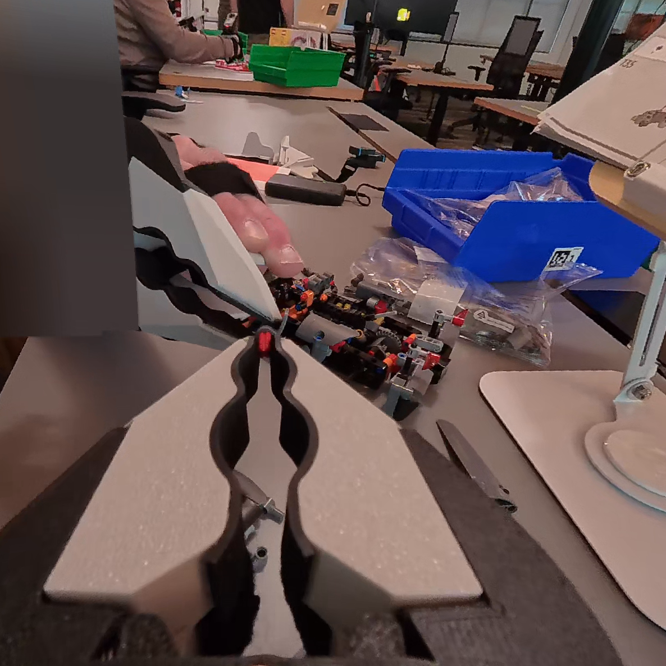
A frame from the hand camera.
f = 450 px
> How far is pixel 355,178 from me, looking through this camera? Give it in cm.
94.5 centimetres
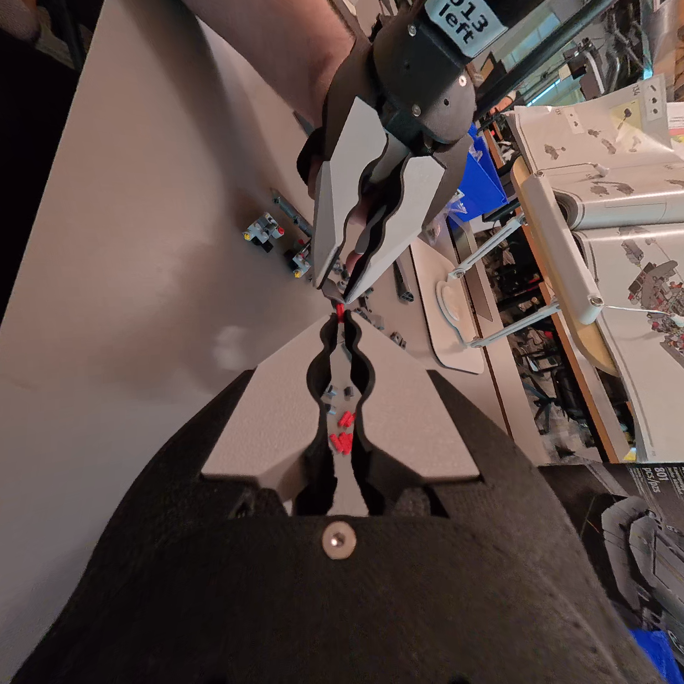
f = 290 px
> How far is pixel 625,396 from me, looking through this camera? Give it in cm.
244.1 centimetres
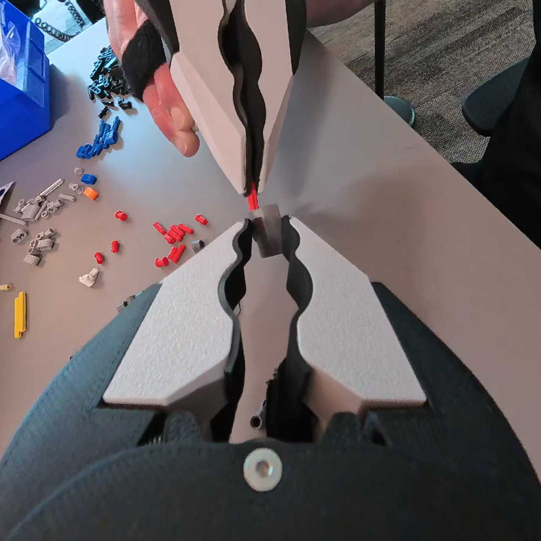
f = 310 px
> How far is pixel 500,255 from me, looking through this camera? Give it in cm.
17.7 centimetres
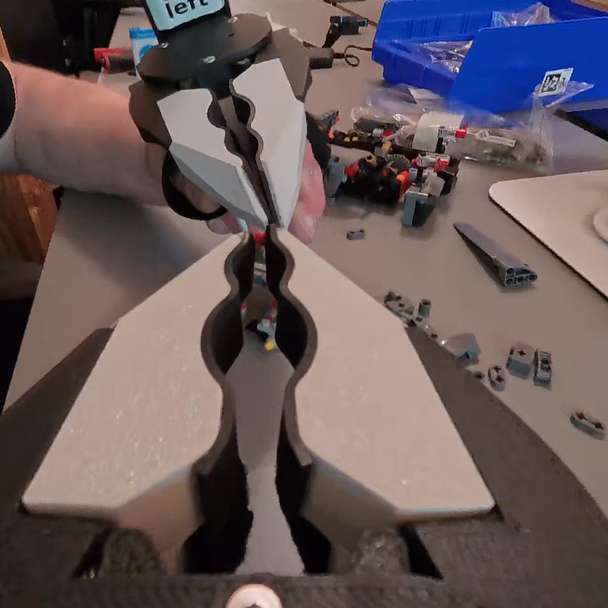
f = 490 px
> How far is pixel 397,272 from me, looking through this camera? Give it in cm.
36.5 centimetres
